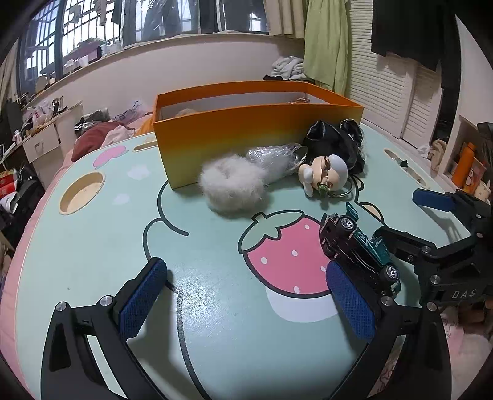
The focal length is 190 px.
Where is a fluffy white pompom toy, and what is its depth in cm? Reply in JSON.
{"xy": [231, 182], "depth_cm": 13.4}
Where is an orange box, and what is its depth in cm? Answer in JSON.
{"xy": [235, 117], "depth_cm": 13.5}
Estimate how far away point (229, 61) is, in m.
1.111
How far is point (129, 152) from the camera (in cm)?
22.7
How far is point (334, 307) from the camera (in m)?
0.098
